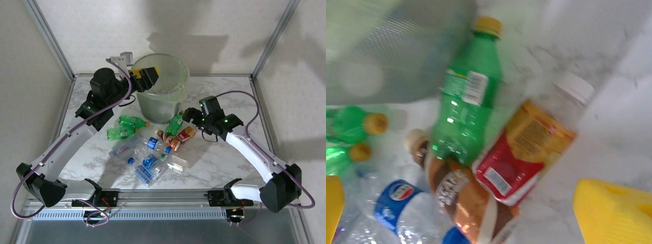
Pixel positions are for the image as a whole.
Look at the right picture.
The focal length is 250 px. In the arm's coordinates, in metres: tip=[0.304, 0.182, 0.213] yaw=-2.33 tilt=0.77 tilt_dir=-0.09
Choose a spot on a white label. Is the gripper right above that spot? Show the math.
White label: pixel (473, 87)
Where the gripper would land: (544, 157)
Offset right in the picture ≈ -0.064 m
Offset up in the picture ≈ 0.066 m
Picture right, in the arm's axes = (cos(yaw), sin(yaw)) = (cos(-2.33), sin(-2.33)) = (-0.688, -0.725)
Picture up, in the arm's axes = (-sin(yaw), cos(yaw)) = (0.725, -0.688)
Move = offset right * picture right + offset up * picture up = -0.064 * (-0.688, -0.725) + 0.066 * (0.725, -0.688) = (0.092, 0.001) m
Target = tip + move = (0.304, 0.182) + (0.092, 0.001) = (0.396, 0.183) m
Length of the move = sqrt(0.092^2 + 0.001^2) = 0.092 m
Lined up (within 0.02 m)? 0.092 >= 0.02, so no
